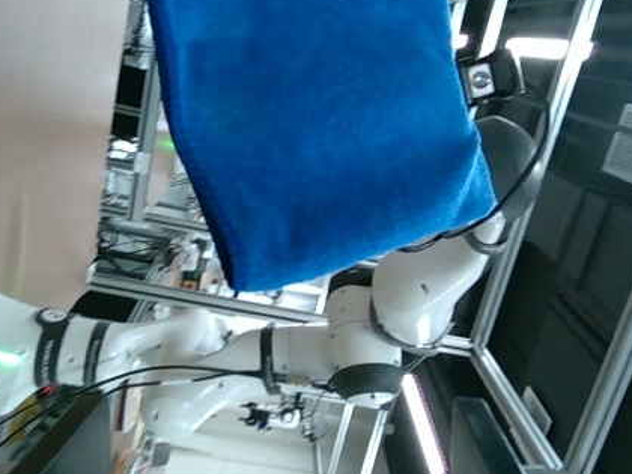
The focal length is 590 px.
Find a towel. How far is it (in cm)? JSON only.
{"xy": [325, 134], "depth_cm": 22.0}
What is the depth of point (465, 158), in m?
0.236
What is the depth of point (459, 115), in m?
0.236
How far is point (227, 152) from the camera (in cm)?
21.3
